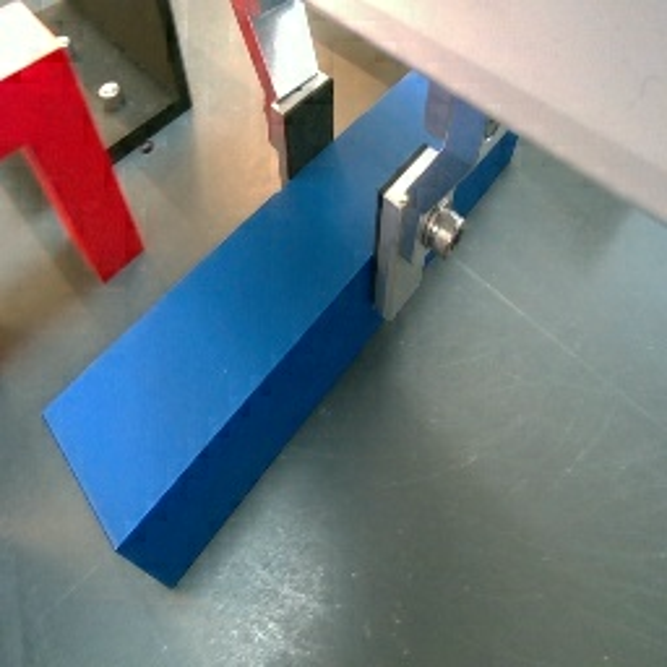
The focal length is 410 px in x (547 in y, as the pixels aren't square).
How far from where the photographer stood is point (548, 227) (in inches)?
7.03

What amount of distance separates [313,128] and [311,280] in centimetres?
5.4

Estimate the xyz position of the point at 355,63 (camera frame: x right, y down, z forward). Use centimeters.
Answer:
(1.7, -11.6, 23.3)

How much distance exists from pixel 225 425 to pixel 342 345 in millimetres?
52

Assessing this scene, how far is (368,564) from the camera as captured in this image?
0.397 ft

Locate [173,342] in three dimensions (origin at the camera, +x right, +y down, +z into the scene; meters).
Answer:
(-0.046, 0.002, 0.122)

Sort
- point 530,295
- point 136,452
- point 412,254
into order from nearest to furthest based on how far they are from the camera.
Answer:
point 136,452 < point 412,254 < point 530,295

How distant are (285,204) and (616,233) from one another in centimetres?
14.6

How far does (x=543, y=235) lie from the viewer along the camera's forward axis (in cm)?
17.7

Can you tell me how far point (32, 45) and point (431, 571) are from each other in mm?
165

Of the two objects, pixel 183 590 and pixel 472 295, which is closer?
pixel 183 590

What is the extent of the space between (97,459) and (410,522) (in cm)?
9.1

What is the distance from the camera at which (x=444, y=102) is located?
115mm

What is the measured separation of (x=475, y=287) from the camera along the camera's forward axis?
0.540ft

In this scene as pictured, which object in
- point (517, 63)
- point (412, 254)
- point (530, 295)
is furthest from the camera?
point (530, 295)

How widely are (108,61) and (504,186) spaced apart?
0.215 m

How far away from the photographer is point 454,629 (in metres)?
0.114

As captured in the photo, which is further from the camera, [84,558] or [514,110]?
[84,558]

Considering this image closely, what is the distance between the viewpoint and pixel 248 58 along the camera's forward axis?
23.5 centimetres

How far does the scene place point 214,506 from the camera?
125mm

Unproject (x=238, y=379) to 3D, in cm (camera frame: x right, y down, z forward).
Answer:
(-2.5, 1.0, 11.5)

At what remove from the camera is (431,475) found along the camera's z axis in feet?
0.434
